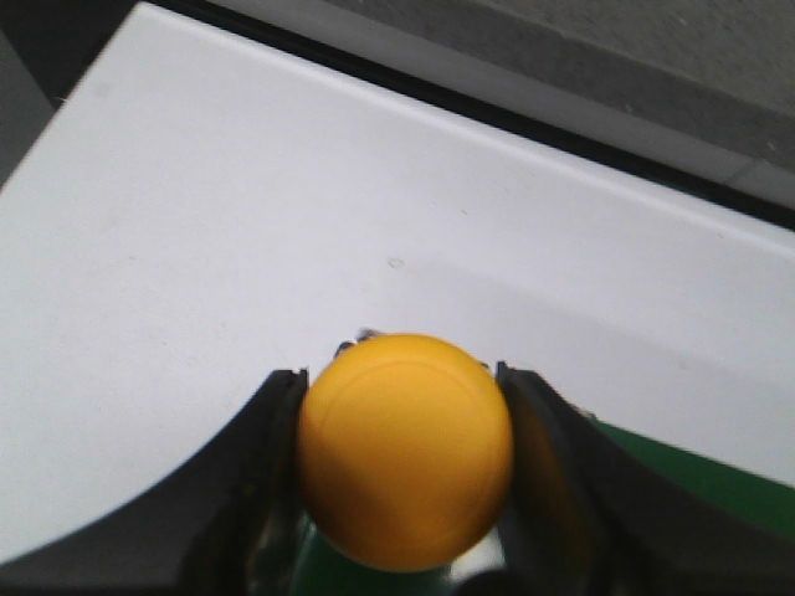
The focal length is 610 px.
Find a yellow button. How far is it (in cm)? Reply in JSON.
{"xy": [406, 443], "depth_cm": 10.3}
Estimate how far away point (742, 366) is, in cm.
35.8
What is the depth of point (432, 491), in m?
0.102
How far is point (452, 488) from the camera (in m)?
0.102
